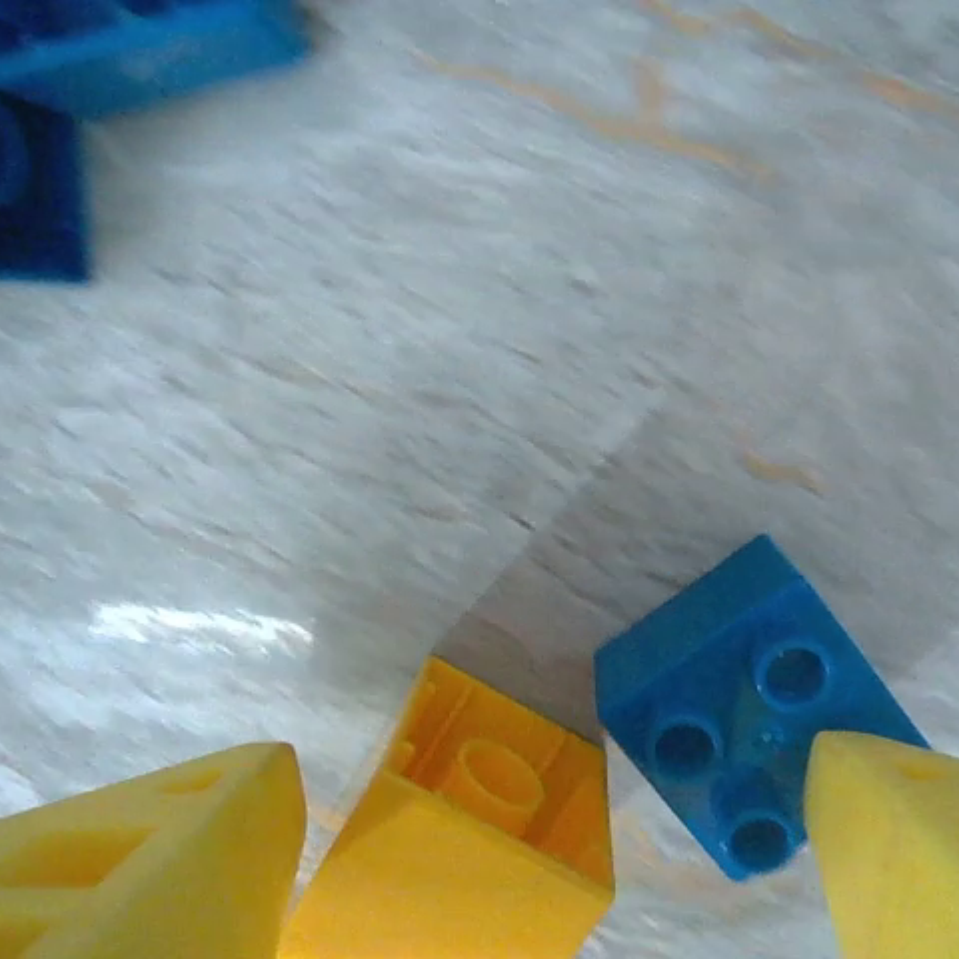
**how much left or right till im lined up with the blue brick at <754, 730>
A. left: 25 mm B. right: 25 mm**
B. right: 25 mm

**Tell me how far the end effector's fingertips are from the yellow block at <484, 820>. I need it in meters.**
0.010 m.

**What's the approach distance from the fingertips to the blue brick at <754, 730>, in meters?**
0.006 m.

